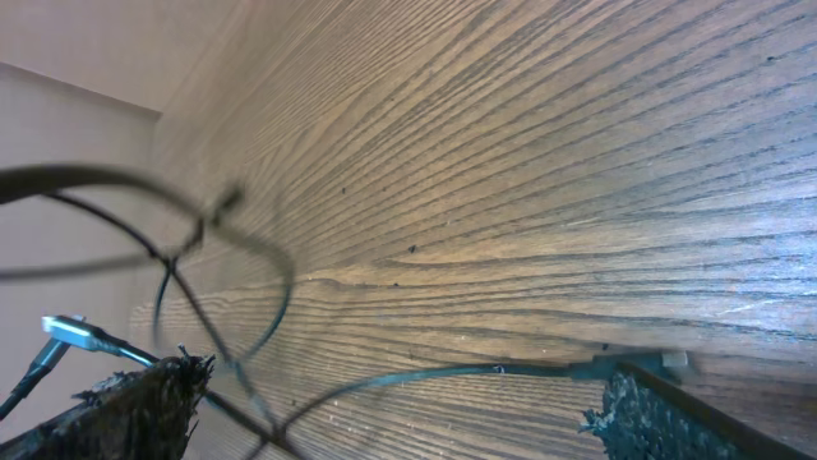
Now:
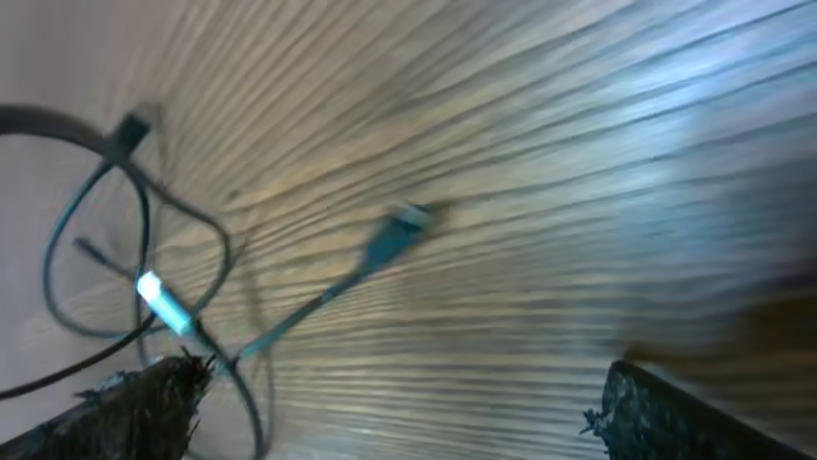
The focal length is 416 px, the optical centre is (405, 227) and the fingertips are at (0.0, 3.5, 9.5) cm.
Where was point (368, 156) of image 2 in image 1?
[587, 253]
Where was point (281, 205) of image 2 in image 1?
[468, 272]
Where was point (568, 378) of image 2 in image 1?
out of view
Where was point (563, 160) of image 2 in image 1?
out of view
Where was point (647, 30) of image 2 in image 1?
out of view
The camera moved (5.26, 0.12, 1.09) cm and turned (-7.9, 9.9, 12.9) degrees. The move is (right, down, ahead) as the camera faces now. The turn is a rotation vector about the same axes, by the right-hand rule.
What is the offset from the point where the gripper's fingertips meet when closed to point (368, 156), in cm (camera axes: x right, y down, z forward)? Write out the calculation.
Match in image 1: (587, 253)
Lens distortion: small
With the camera's turn undone = (587, 253) rotated by (7.9, -9.9, -12.9) degrees = (503, 165)
Disparity in x = 503 - 368 = 135 px
Pixels from centre = 503 - 405 = 98 px
Depth = (focal length * move right - pixels from centre * move ahead) / disparity = (416 * 5.26 - 98 * 1.09) / 135 = (2188.16 - 106.82) / 135 = 2081.34 / 135 = 15.4 cm
Right of the camera = (x - centre x) * depth / focal length = (368 - 405) * 15.4 / 416 = -1.4 cm
Down from the camera = (y - centre y) * depth / focal length = (156 - 227) * 15.4 / 416 = -2.6 cm
From the fingertips = (right, down, depth) - fingertips = (-1.4, -2.6, 15.4) - (0.0, 3.5, 9.5) = (-1.4, -6.1, 5.9) cm
Would closing now pinch that exact spot? no
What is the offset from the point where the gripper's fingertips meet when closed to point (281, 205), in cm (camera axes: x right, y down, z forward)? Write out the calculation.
Match in image 1: (468, 272)
Lens distortion: small
With the camera's turn undone = (468, 272) rotated by (7.9, -9.9, -12.9) degrees = (398, 208)
Disparity in x = 398 - 281 = 117 px
Pixels from centre = 398 - 405 = -7 px
Depth = (focal length * move right - pixels from centre * move ahead) / disparity = (416 * 5.26 - (-7) * 1.09) / 117 = (2188.16 - (-7.63)) / 117 = 2195.79 / 117 = 18.8 cm
Right of the camera = (x - centre x) * depth / focal length = (281 - 405) * 18.8 / 416 = -5.6 cm
Down from the camera = (y - centre y) * depth / focal length = (205 - 227) * 18.8 / 416 = -1.0 cm
From the fingertips = (right, down, depth) - fingertips = (-5.6, -1.0, 18.8) - (0.0, 3.5, 9.5) = (-5.6, -4.5, 9.3) cm
Would closing now pinch that exact spot? no
